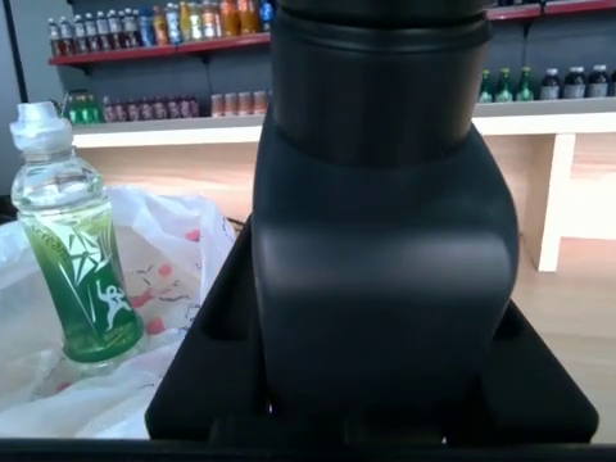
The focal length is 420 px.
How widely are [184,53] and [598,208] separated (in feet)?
6.699

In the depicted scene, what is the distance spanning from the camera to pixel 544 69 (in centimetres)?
184.1

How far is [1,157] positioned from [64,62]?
5.814 feet

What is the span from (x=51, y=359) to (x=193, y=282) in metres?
0.140

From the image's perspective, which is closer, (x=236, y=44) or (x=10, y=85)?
(x=10, y=85)

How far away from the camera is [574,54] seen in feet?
5.859

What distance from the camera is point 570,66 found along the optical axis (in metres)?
1.808

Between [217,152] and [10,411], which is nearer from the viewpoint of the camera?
[10,411]

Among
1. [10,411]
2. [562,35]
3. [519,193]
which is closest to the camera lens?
[10,411]

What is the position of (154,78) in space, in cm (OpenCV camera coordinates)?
(-81.9, -81.5, 226.8)

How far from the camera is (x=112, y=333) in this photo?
35.1 centimetres

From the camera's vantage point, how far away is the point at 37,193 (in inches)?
11.35

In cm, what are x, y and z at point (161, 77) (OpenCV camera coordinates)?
(-78.2, -81.9, 226.0)

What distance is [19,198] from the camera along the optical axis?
0.285m

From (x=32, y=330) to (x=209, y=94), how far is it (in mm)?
2064

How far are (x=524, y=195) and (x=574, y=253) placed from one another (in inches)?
3.88

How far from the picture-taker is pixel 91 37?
6.640 ft

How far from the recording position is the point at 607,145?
1.598 ft

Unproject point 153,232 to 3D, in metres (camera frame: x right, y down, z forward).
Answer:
(-0.173, 0.002, 0.475)

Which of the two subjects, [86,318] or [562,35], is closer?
[86,318]

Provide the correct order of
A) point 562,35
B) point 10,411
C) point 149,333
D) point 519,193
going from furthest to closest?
point 562,35 > point 519,193 > point 149,333 > point 10,411

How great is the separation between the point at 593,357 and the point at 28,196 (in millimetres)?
446

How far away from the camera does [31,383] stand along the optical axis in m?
0.346
